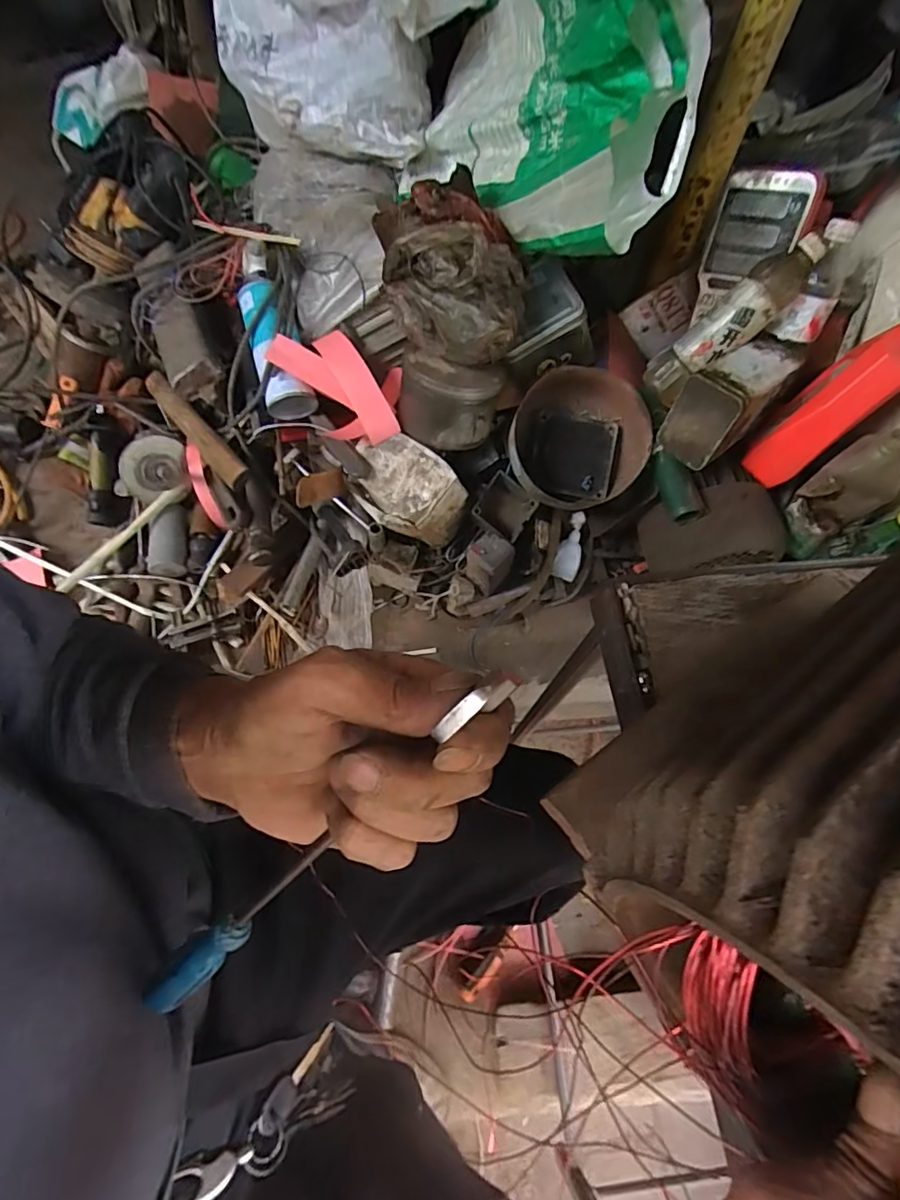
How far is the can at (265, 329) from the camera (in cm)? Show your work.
Endpoints: (244, 245), (305, 419)
True size ≈ 24.3 cm
Size in the image = √((305 - 244)² + (419 - 245)²) = 184 px
Focal length ≈ 540 px
Distance from the camera = focal length · true size / size in the image = 540 · 24.3 / 184 = 71.3 cm
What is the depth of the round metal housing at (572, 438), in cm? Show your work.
Endpoints: (507, 441), (653, 441)
True size ≈ 19.2 cm
Size in the image = 653 - 507 = 146 px
Distance from the camera = focal length · true size / size in the image = 540 · 19.2 / 146 = 71.0 cm
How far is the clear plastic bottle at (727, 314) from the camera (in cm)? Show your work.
Endpoints: (655, 392), (823, 240)
True size ≈ 27.7 cm
Size in the image = √((823 - 655)² + (392 - 240)²) = 227 px
Distance from the camera = focal length · true size / size in the image = 540 · 27.7 / 227 = 65.9 cm
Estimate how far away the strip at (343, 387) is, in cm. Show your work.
Endpoints: (279, 334), (374, 445)
True size ≈ 18.8 cm
Size in the image = √((374 - 279)² + (445 - 334)²) = 146 px
Distance from the camera = focal length · true size / size in the image = 540 · 18.8 / 146 = 69.5 cm
